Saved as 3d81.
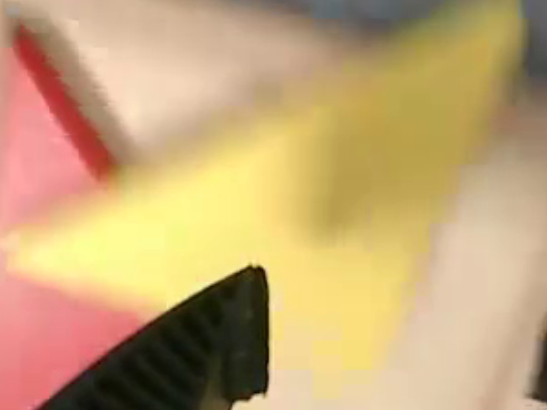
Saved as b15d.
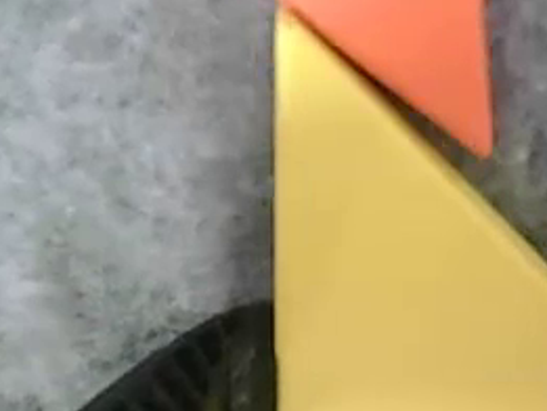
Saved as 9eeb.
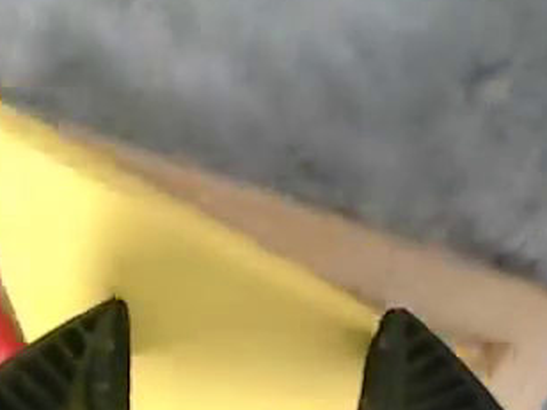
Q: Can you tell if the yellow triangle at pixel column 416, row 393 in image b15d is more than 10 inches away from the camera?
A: no
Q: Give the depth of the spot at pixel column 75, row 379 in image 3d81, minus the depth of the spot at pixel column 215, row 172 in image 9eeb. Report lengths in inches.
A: -1.4
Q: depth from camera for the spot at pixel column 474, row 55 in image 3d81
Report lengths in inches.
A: 5.4
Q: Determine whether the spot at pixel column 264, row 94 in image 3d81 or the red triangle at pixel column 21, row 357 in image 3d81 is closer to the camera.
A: spot at pixel column 264, row 94 in image 3d81
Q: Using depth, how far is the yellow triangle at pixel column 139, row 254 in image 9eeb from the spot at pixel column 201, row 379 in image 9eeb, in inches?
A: 0.9
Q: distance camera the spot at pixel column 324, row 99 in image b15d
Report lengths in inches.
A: 3.9
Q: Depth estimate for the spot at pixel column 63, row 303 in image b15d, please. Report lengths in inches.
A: 4.7
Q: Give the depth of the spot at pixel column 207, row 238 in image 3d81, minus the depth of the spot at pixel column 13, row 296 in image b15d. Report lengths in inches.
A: 1.4
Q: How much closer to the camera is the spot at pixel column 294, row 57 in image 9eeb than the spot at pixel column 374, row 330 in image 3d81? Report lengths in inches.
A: 1.1
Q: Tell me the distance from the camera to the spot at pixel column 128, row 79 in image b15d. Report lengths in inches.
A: 4.2
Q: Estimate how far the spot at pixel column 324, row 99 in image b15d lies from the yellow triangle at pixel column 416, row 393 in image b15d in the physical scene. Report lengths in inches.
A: 1.5
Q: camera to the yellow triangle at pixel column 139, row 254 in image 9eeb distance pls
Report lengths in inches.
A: 5.0
